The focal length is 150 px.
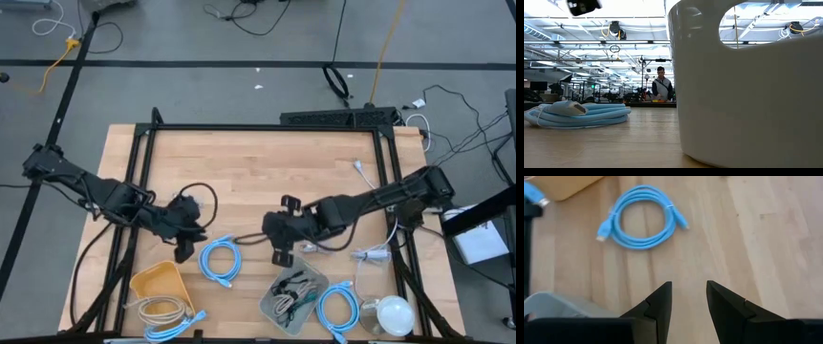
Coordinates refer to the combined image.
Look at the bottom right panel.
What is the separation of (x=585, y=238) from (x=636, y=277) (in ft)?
0.43

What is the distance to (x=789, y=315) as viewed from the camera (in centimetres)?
26.9

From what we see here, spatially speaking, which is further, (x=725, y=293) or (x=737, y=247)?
(x=737, y=247)

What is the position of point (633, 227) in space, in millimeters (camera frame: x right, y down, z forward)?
(-82, -66, 303)

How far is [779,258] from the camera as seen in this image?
0.29 metres

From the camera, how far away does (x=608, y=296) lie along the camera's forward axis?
27.4 cm

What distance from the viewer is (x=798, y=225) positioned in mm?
307

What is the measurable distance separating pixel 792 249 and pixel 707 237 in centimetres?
17.0

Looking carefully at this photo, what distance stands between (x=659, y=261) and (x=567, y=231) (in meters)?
0.20

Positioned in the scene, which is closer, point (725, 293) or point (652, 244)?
point (725, 293)

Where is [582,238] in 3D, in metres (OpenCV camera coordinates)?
(-0.182, -0.044, 0.298)

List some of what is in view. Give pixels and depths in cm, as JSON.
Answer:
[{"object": "coil", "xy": [644, 218], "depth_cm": 30.8}]

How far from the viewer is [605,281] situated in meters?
0.28

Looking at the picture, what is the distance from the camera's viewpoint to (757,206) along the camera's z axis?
316mm

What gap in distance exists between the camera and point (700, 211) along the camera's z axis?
313 millimetres

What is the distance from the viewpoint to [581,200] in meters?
0.32

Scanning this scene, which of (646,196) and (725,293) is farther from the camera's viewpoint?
(646,196)
